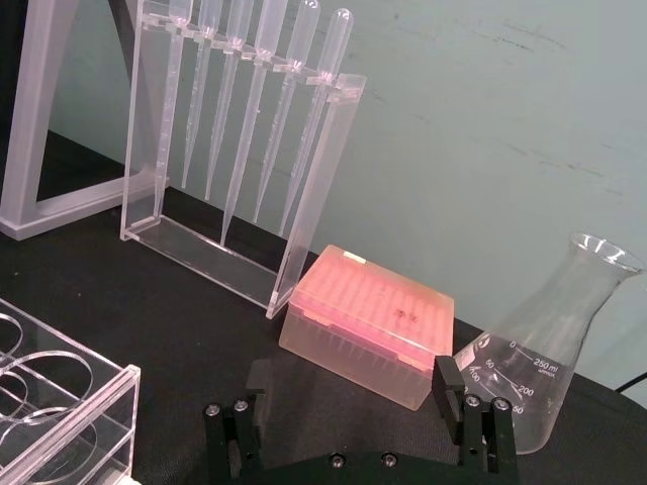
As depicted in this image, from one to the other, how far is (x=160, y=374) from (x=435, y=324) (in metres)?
0.193

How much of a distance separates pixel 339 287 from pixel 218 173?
1.828 feet

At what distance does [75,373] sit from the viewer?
9.11 inches

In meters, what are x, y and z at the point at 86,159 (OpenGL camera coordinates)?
(-0.276, 0.099, -0.461)

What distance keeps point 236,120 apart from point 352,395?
583mm

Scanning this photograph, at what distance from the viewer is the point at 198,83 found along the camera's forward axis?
29.1cm

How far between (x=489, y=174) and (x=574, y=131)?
12.6 centimetres

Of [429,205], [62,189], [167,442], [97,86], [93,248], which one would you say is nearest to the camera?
[167,442]

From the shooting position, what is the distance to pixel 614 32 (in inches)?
20.05

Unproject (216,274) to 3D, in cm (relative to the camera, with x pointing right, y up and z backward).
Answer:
(-9.2, -2.7, -34.6)

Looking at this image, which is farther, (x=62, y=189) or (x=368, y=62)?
(x=368, y=62)

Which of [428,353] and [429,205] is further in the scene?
[429,205]

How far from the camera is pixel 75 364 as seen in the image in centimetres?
23.6

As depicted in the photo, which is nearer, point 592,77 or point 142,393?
point 142,393

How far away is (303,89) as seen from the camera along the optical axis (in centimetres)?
66.4

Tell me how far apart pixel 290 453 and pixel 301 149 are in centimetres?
19.8

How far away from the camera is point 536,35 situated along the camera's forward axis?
0.535m

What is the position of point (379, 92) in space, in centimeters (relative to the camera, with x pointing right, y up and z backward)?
(9.0, 23.9, -62.8)

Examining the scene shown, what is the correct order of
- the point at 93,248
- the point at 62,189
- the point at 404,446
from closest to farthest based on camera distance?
1. the point at 404,446
2. the point at 93,248
3. the point at 62,189

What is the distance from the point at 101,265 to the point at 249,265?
0.122m

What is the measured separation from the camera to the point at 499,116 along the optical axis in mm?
590

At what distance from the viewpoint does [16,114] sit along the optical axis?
0.282 meters

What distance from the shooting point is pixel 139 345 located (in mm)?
265
